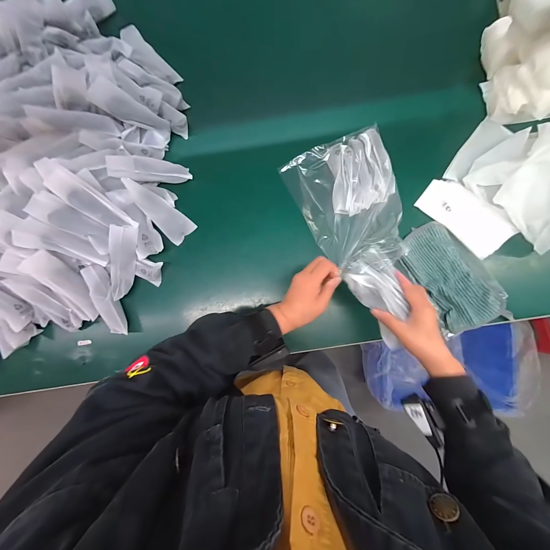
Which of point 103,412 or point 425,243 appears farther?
point 425,243

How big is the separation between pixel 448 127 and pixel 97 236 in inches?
30.67

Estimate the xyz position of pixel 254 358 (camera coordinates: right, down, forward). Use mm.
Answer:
(-33, 133, 398)

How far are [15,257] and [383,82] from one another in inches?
33.26

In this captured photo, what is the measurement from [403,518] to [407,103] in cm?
72.1

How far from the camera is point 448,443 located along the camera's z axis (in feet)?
1.16

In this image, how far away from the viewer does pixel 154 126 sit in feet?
1.76

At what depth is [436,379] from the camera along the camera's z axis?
367 mm

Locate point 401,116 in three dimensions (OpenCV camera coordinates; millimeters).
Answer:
(297, -370, 582)

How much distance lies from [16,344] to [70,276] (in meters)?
0.18

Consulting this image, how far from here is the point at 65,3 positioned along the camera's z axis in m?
0.51

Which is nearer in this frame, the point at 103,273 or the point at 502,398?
the point at 103,273

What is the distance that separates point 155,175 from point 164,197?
0.05 m

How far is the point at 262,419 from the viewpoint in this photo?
0.22 meters

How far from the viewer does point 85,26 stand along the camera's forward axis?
0.55 m

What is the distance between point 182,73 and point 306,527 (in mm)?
783

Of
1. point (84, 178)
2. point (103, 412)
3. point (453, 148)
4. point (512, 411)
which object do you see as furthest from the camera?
point (512, 411)

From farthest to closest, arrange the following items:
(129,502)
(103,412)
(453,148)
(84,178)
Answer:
(453,148) → (84,178) → (103,412) → (129,502)

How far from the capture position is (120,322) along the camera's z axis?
507 millimetres

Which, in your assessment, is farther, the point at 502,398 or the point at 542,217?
the point at 502,398

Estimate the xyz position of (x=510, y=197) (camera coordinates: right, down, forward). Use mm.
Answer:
(458, -150, 483)

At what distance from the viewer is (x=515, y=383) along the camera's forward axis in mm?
1002

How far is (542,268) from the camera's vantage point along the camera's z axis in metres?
0.53
